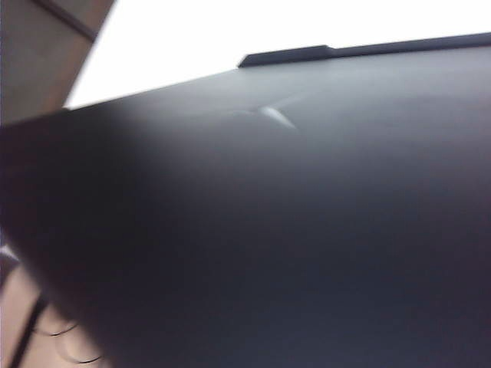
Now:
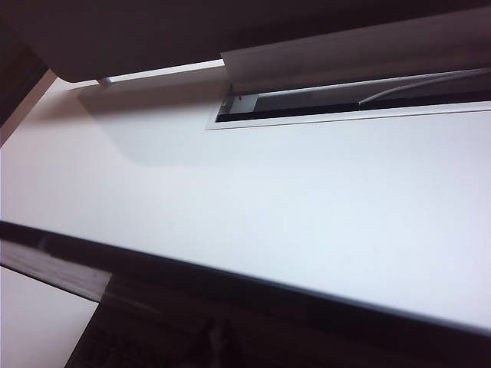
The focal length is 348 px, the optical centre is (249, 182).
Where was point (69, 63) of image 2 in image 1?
out of view
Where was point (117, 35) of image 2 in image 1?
out of view
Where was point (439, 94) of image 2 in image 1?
out of view
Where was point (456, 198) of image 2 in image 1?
out of view
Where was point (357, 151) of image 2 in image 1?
out of view
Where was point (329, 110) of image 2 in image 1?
out of view
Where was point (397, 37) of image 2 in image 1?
out of view
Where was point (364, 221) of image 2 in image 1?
out of view
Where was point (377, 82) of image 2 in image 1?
out of view
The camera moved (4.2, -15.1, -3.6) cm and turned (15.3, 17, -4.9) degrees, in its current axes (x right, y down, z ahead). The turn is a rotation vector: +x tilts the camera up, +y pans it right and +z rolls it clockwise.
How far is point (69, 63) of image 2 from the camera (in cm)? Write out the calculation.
Match in image 1: out of view, so can't triangulate
Estimated depth ~ 65.9 cm
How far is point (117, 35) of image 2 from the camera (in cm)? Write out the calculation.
Match in image 1: out of view, so can't triangulate
Estimated depth ~ 57.3 cm
